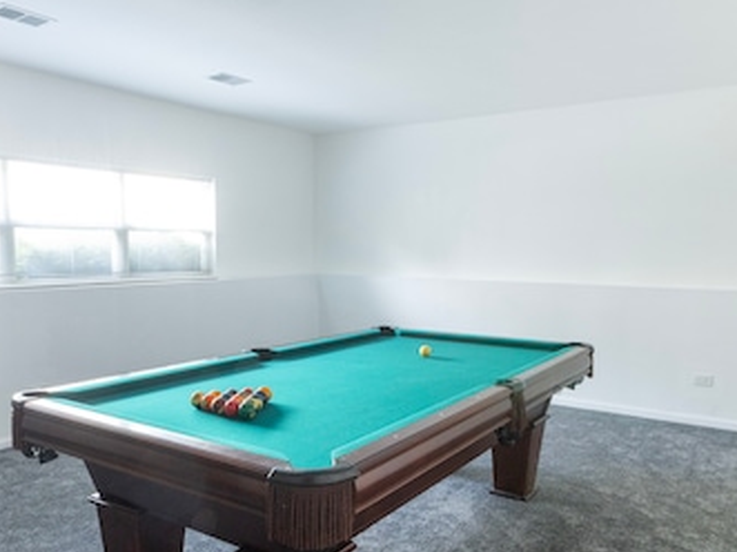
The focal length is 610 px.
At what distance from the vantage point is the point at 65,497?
10.1 feet

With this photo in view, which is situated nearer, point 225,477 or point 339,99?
point 225,477

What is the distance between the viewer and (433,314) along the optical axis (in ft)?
18.5

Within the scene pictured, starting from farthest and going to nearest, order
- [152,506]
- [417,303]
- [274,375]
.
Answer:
[417,303], [274,375], [152,506]

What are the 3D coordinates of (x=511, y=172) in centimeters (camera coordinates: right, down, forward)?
(122, -88, 533)

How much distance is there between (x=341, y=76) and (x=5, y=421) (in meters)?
3.16

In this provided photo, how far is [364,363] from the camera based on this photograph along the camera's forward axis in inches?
118

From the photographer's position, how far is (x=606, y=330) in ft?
15.8

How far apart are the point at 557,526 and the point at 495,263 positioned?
2.90 metres

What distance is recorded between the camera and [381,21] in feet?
10.3

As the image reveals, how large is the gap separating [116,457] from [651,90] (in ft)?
14.4

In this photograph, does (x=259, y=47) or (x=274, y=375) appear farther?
(x=259, y=47)

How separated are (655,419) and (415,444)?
358cm

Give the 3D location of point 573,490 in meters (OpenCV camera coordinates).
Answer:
(1.09, 1.15, 3.27)

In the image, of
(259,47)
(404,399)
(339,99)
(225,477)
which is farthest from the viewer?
(339,99)

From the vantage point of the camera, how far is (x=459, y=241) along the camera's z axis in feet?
18.4

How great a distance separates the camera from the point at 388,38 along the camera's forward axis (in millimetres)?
3424

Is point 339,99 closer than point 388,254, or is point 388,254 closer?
point 339,99

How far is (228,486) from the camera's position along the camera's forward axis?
1474 millimetres

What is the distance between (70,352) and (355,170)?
3.25m

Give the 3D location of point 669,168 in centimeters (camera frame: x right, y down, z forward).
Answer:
(223, -80, 466)

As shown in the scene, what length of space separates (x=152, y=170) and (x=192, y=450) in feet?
12.2

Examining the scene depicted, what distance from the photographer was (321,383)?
2.55m
